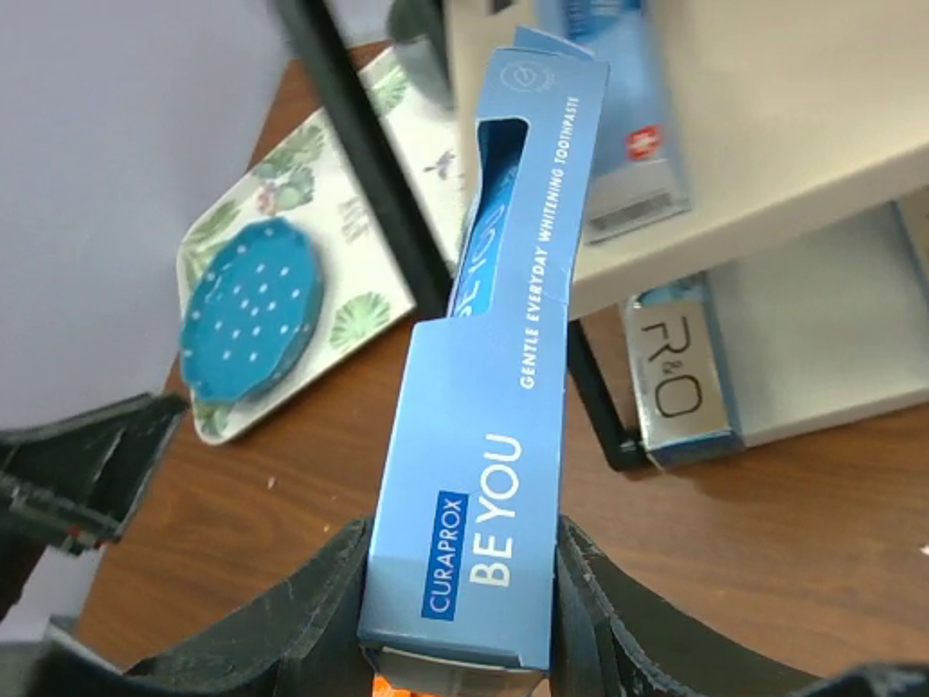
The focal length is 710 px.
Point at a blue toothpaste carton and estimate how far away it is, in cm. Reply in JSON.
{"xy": [494, 433], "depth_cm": 12.8}
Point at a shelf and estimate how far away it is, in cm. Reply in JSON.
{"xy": [816, 108], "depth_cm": 22.3}
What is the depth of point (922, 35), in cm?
21.2
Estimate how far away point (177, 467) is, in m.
0.727
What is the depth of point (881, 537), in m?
0.380
